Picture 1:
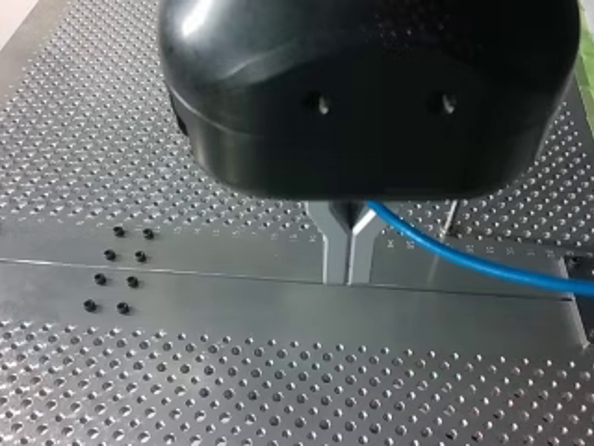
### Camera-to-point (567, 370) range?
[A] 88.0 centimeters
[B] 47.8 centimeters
B

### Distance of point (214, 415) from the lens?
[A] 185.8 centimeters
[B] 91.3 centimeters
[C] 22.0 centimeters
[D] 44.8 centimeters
D

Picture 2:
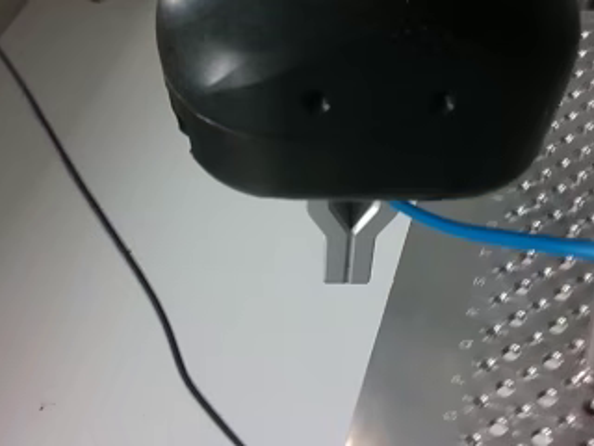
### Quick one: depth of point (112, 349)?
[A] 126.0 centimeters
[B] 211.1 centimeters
A

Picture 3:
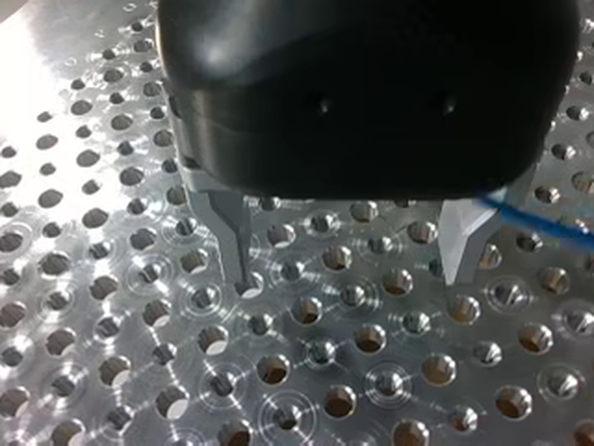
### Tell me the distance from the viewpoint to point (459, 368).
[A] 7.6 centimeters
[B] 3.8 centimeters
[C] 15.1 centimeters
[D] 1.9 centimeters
C

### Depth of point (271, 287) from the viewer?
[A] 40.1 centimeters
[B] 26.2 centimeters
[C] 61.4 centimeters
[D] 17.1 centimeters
D

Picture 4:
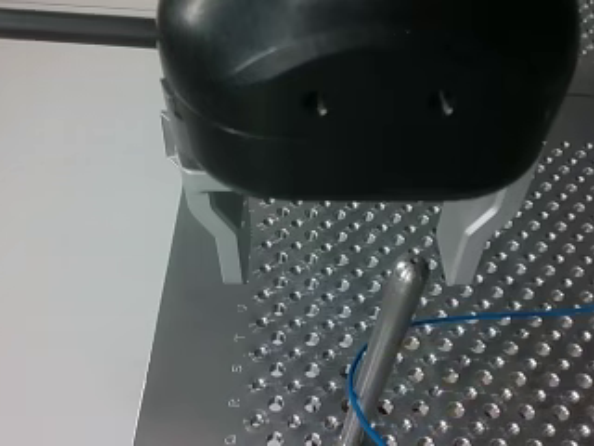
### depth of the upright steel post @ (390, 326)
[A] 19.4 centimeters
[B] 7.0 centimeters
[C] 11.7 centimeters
A

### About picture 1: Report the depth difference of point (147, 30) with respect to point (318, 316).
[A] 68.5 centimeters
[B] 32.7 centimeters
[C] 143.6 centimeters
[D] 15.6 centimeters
B

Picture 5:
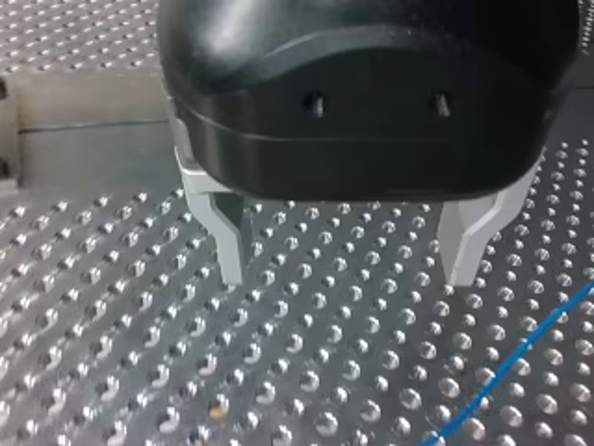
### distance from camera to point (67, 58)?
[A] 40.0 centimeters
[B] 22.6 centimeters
A

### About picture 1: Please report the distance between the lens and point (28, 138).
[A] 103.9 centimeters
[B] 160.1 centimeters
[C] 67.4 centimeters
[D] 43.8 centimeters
C

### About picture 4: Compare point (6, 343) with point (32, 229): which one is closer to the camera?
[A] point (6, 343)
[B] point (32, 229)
A

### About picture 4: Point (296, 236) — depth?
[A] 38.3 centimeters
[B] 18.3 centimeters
A

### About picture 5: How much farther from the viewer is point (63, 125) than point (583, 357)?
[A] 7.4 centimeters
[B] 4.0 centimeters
A

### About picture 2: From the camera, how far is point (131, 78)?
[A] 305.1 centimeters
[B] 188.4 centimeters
B

